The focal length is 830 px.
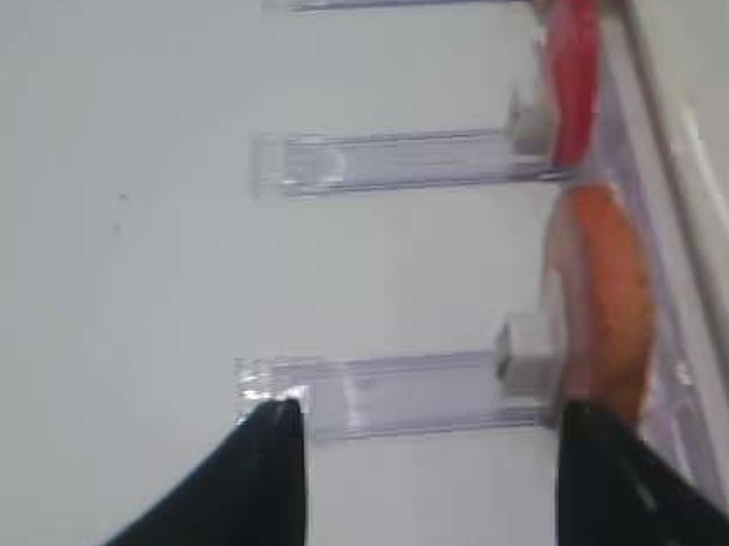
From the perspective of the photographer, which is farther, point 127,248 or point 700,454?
point 127,248

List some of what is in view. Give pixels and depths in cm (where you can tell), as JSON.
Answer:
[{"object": "clear holder rail", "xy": [390, 388]}, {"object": "tomato slice", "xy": [572, 99], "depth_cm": 34.8}, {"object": "white table", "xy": [84, 209], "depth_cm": 40.8}]

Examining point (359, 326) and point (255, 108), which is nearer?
point (359, 326)

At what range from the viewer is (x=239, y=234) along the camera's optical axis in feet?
1.295

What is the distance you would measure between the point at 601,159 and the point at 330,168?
0.135 metres

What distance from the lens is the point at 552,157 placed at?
39.0cm

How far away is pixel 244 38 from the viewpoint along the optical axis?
0.472 m

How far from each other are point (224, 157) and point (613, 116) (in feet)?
0.653

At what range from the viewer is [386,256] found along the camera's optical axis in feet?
1.256

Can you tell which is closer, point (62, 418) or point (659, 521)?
point (659, 521)

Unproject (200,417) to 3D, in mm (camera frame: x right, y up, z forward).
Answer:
(-65, -58, 345)

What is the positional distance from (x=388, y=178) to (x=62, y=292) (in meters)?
0.156

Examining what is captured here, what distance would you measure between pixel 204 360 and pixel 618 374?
179 mm

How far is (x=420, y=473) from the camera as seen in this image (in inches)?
12.82

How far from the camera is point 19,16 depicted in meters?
0.491

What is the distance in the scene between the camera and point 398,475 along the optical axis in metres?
0.326

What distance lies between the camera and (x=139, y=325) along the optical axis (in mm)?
370

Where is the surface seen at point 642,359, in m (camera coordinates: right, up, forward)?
(0.086, -0.027, 0.253)
